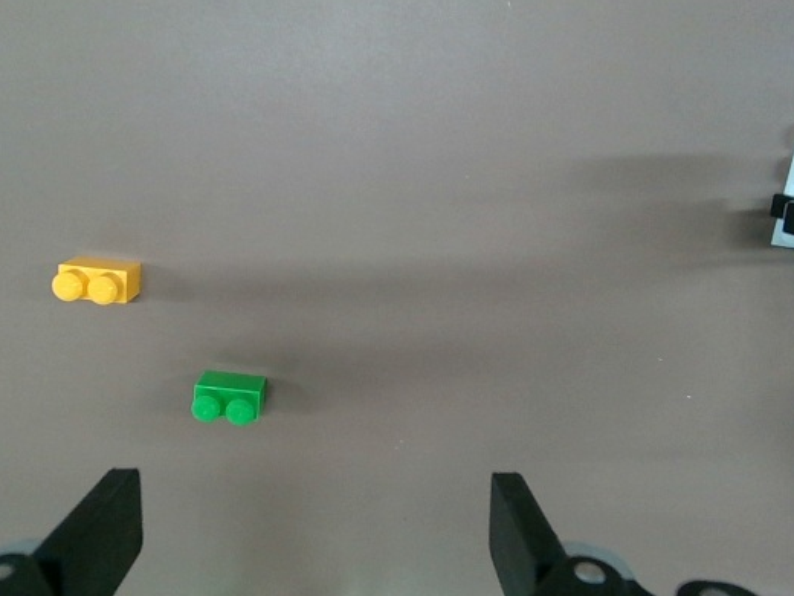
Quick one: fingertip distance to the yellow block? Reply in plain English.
The distance separating the yellow block from the fingertips is 0.44 metres.

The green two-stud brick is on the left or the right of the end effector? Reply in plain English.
To grasp the green two-stud brick, the jaws have to slide left.

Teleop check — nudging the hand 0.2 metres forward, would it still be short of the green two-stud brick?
yes

